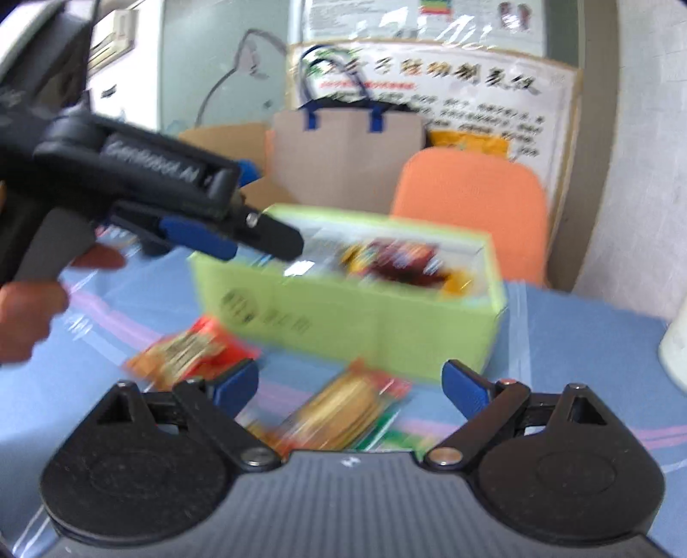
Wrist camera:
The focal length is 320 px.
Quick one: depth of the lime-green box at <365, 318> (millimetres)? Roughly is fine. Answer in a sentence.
The range from the camera to the lime-green box at <365, 318> is 264 millimetres.
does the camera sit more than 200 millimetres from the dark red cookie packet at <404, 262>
yes
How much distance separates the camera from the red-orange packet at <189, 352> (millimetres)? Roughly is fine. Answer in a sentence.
The distance between the lens and the red-orange packet at <189, 352> is 260 millimetres.
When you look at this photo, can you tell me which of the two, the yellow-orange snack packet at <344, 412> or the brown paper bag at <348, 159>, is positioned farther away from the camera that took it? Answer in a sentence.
In this photo, of the yellow-orange snack packet at <344, 412> and the brown paper bag at <348, 159>, the more distant one is the brown paper bag.
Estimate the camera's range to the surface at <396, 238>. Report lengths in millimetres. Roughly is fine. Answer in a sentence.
Measured from the camera, the surface at <396, 238> is 389 millimetres away.
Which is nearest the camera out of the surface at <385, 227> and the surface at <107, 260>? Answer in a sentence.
Of the surface at <385, 227> and the surface at <107, 260>, the lower depth value goes to the surface at <107, 260>.
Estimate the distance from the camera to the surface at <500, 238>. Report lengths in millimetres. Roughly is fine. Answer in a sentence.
The photo places the surface at <500, 238> at a depth of 656 millimetres.
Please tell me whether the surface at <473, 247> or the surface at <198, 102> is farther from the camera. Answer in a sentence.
Depth comparison of the surface at <473, 247> and the surface at <198, 102>: the farther is the surface at <198, 102>.
